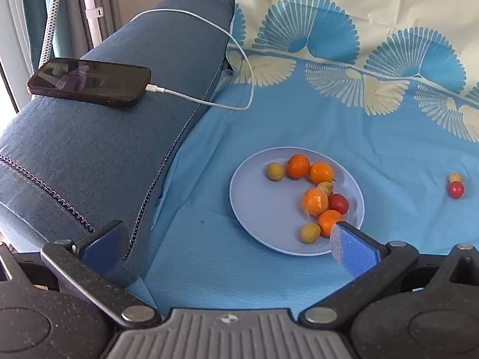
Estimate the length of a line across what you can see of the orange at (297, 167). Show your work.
True span ≈ 3.8 cm
Opposite edges: (294, 178), (301, 154)
Span in pixels = sqrt((301 - 294)^2 + (178 - 154)^2) = 25 px
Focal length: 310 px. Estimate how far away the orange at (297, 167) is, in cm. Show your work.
Distance from the camera = focal length * true span / span in pixels = 310 * 3.8 / 25 = 47.1 cm
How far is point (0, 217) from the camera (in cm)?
24.1
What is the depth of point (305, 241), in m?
0.373
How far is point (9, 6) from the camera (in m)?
0.729
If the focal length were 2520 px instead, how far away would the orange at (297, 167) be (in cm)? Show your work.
Distance from the camera = focal length * true span / span in pixels = 2520 * 3.8 / 25 = 383.0 cm
